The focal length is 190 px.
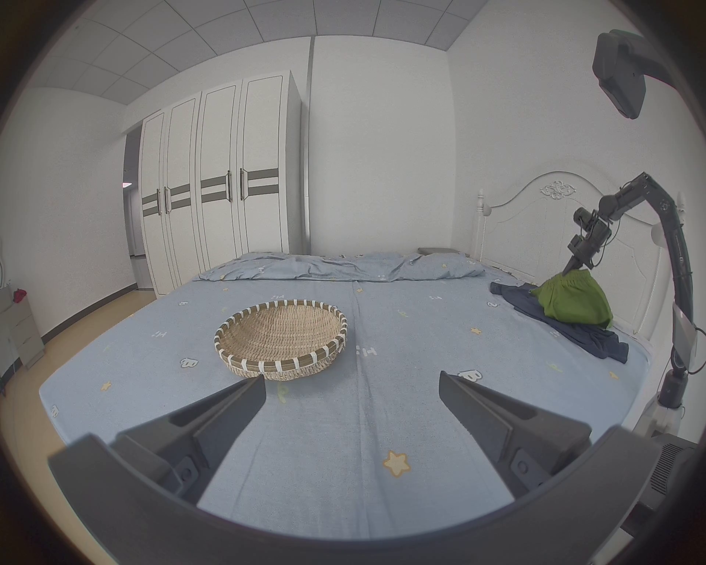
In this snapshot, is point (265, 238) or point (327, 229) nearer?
point (265, 238)

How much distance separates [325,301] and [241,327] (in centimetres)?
31.5

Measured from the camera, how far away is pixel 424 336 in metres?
0.468

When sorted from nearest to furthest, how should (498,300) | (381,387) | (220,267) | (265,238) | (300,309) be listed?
(381,387) → (300,309) → (498,300) → (220,267) → (265,238)

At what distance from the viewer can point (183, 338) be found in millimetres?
418

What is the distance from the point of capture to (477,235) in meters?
1.400

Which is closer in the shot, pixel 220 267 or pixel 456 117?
pixel 220 267

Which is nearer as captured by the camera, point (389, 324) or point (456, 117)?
point (389, 324)

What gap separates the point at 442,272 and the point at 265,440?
99.4 cm

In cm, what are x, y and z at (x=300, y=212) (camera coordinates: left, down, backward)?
(50.6, -69.2, -178.2)

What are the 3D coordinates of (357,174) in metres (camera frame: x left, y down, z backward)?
(-0.054, -1.061, -1.715)

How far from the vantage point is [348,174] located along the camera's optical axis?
171.2 cm

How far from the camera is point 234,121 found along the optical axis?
103.4cm

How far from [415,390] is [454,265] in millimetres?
864

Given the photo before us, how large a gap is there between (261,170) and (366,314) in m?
1.309

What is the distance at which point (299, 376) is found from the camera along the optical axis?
28.4cm

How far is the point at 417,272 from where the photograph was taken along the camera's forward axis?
940mm

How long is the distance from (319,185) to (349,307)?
5.046 ft

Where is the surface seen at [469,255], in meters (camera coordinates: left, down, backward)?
(-1.074, -0.247, -1.579)

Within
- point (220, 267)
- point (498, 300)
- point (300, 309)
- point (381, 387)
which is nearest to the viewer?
point (381, 387)

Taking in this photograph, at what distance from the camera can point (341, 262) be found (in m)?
0.969

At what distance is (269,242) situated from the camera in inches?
54.39

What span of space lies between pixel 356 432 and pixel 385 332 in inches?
11.17
